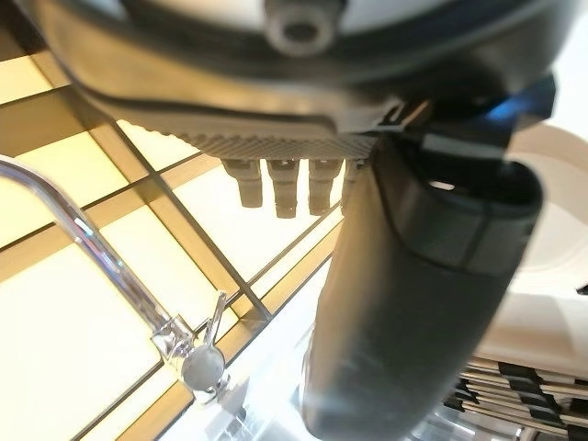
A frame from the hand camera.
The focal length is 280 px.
Query: From this vantage point, how far off is the spot at pixel (x=433, y=379)?
Result: 76 millimetres.
Query: Estimate the distance that separates the spot at pixel (x=528, y=312) and the spot at pixel (x=198, y=103).
Result: 182 millimetres.
Query: For this image, is the camera closer to the spot at pixel (x=125, y=84) or not, when compared with the spot at pixel (x=528, y=312)?
Result: Yes.
Query: Is the spot at pixel (x=354, y=106) nearer than 30 millimetres to the camera or not?
Result: No.
Query: Tell me the distance from the viewpoint to the spot at pixel (x=198, y=103).
Result: 68 millimetres.
